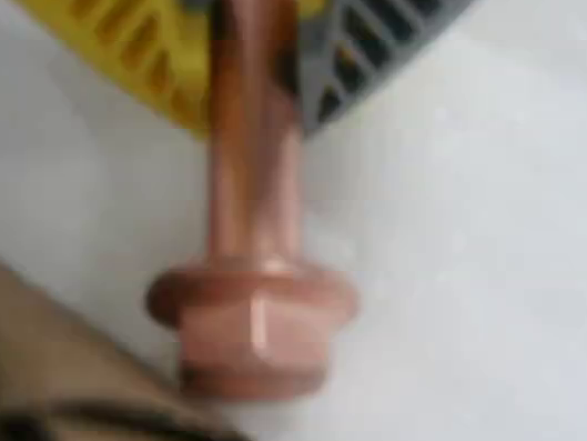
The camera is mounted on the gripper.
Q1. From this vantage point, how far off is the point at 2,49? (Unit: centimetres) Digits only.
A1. 11.6

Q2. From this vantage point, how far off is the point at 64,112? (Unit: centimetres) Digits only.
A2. 12.0

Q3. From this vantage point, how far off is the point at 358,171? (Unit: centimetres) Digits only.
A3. 13.1

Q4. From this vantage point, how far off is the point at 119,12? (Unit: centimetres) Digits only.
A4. 8.7

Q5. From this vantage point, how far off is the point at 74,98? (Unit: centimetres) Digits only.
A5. 12.0

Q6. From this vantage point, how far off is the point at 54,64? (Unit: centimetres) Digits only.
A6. 11.8

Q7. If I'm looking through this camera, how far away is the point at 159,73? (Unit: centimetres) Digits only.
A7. 9.7

